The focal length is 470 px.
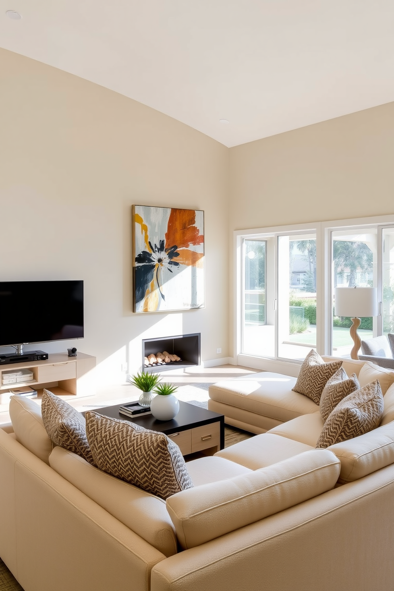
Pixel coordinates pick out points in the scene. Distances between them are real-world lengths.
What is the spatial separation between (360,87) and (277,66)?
96cm

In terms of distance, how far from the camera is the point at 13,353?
5297 millimetres

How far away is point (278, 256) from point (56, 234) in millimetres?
3133

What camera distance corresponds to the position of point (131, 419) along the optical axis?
3.44m

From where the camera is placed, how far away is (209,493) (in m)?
1.48

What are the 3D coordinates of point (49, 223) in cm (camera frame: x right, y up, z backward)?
(-174, 84, -548)

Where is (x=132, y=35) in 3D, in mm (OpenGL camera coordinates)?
(-644, 2574, -4613)

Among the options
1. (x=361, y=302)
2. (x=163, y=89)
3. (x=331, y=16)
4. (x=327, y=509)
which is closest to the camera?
(x=327, y=509)

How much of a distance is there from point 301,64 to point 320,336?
3.25 m

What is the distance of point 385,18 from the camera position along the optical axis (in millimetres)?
3816

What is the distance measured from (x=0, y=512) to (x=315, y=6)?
13.6ft

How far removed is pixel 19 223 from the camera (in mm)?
5250

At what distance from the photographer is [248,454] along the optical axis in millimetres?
2691

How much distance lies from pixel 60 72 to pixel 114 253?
7.31 ft

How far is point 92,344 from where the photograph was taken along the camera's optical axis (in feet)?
19.4

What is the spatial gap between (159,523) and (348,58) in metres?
4.52

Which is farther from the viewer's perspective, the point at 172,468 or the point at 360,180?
the point at 360,180

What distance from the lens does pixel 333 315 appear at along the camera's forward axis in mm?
6086

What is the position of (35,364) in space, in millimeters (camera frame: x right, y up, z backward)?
(-1758, -748, -5078)

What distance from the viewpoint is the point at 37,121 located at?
5367 millimetres

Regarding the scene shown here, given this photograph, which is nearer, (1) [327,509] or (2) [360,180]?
(1) [327,509]

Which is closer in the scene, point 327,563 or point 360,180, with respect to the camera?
point 327,563

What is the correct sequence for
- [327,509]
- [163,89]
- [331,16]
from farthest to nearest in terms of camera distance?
[163,89]
[331,16]
[327,509]
